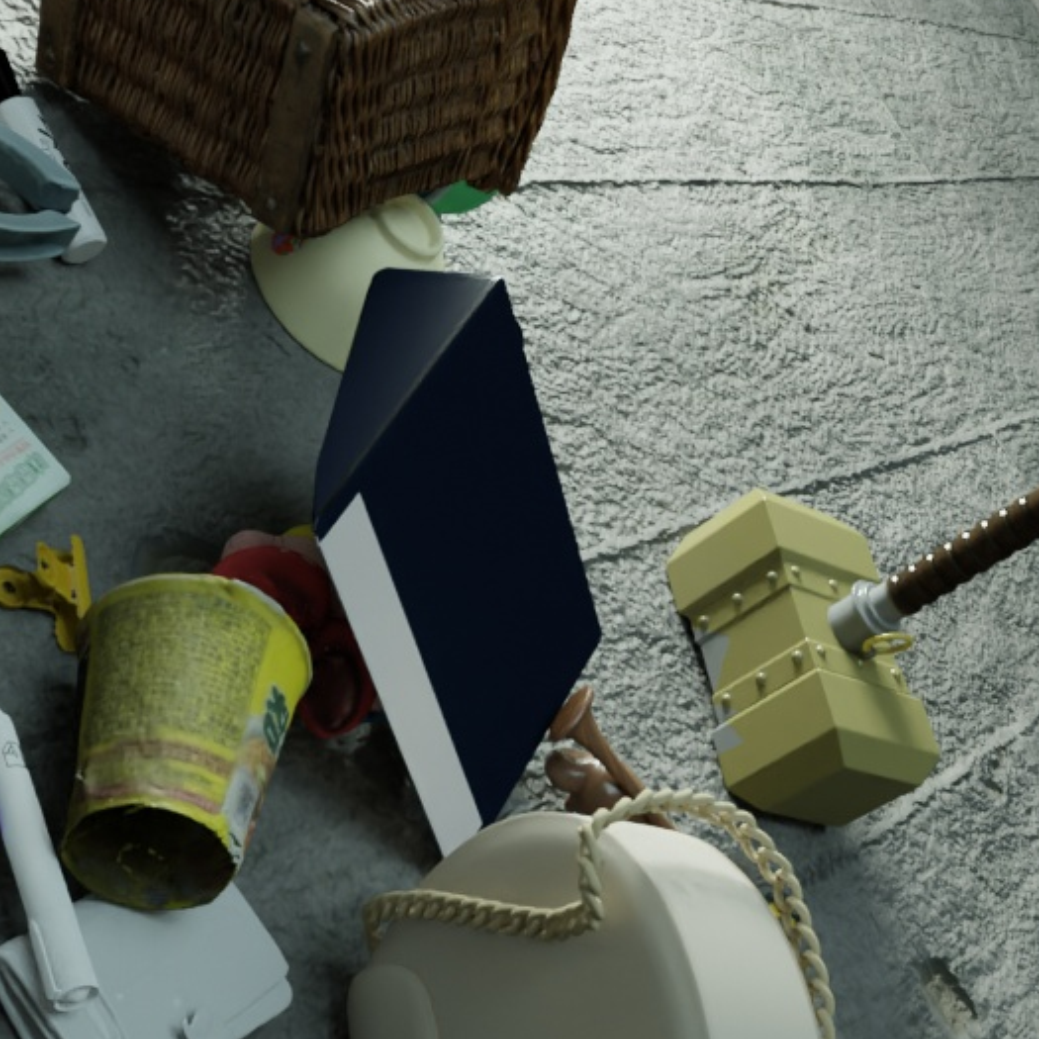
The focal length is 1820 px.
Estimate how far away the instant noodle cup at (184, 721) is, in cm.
72.4
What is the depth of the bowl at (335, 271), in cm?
103.2
